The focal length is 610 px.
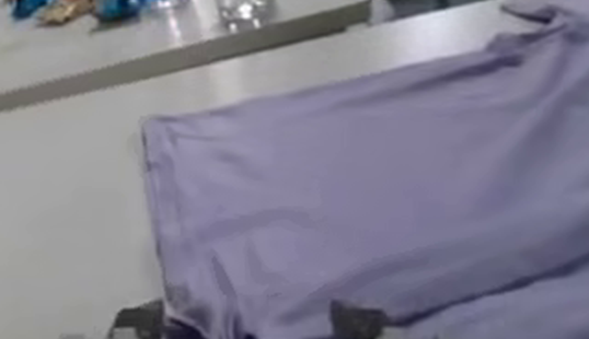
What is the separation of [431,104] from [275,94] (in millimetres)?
115

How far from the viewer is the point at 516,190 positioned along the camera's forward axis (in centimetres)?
32.9

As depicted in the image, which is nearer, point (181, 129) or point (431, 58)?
point (181, 129)

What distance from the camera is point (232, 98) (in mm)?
485

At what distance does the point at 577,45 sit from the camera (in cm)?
47.7

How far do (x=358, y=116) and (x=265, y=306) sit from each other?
0.186m

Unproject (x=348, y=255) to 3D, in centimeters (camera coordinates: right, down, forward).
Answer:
(2.5, 4.2, 30.1)

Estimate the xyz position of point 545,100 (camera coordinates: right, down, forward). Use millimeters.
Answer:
(155, -43, 404)

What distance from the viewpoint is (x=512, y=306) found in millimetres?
264

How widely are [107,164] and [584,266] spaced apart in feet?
0.957

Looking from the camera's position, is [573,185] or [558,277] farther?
[573,185]

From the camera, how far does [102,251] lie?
12.95 inches

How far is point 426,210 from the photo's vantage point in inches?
12.86

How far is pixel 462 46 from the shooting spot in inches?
19.91

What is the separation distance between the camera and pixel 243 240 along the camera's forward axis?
319 mm

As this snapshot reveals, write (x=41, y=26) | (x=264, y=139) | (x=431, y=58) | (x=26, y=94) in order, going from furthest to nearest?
(x=41, y=26), (x=26, y=94), (x=431, y=58), (x=264, y=139)

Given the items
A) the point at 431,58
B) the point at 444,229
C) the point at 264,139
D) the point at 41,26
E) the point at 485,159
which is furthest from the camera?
the point at 41,26

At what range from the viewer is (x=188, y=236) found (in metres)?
0.325

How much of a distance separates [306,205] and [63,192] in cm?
16.7

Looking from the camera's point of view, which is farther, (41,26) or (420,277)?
(41,26)

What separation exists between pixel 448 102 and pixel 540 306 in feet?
0.645

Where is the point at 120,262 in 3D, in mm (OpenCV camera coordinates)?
(-94, 50, 317)

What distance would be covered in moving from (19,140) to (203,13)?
32.1 cm
